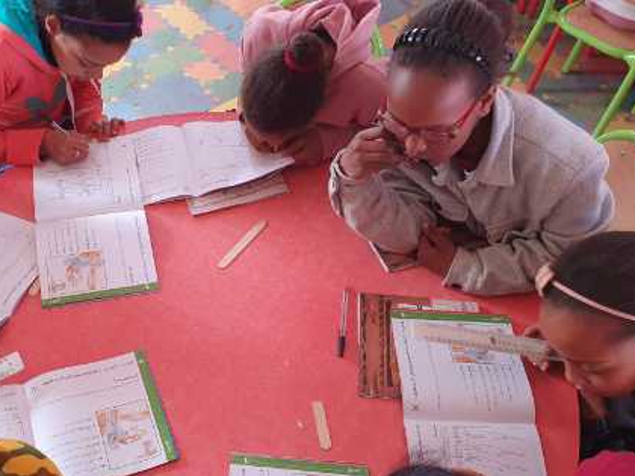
which one closer to camera, the surface at (330,336) or the pink headband at (561,287)? Return JSON. Answer: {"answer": "pink headband at (561,287)"}
which one closer to camera, the printed worksheet at (52,422) or the surface at (157,219)? Return JSON. Answer: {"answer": "printed worksheet at (52,422)"}
Please report the distance between the lens and the wooden ruler at (484,340). (Unit: m) Return JSON. Answer: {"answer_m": 1.21}
Along the viewing direction, how far away is the surface at (389,136)? (Unit: m) Return JSON. Answer: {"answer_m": 1.27}
Please report the distance between the lens and the surface at (271,339). (Unit: m) Return JSON. Answer: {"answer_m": 1.22}
